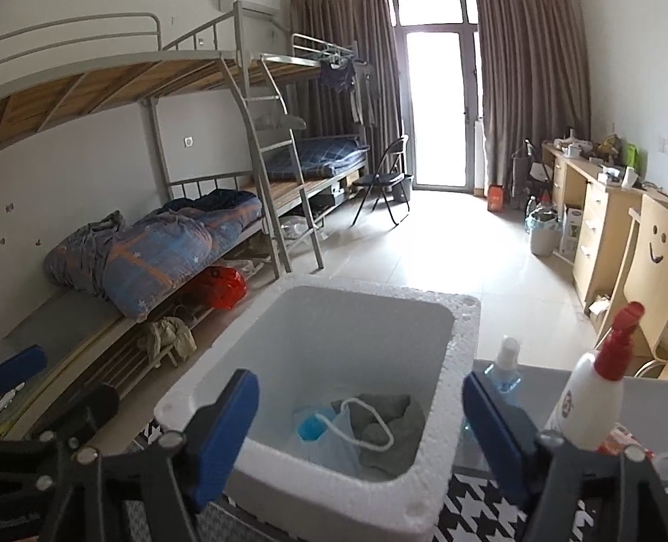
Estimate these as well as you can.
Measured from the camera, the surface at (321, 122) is 141.4 inches away.
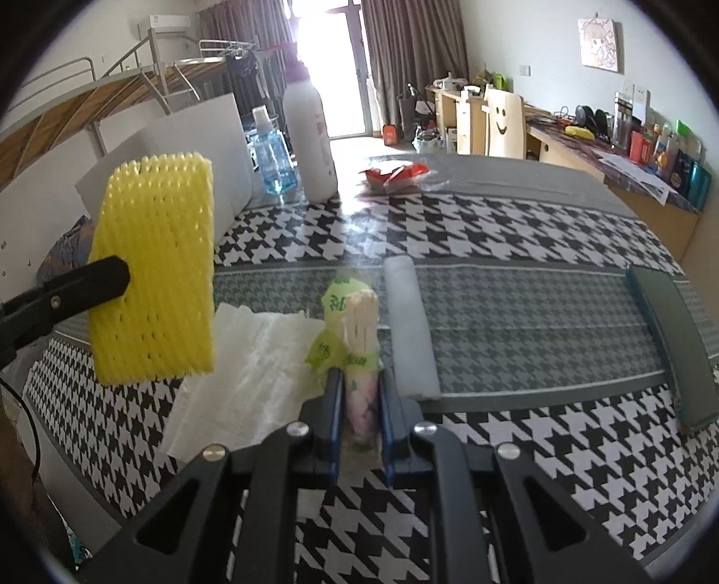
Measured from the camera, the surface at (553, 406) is 4.6 inches away.
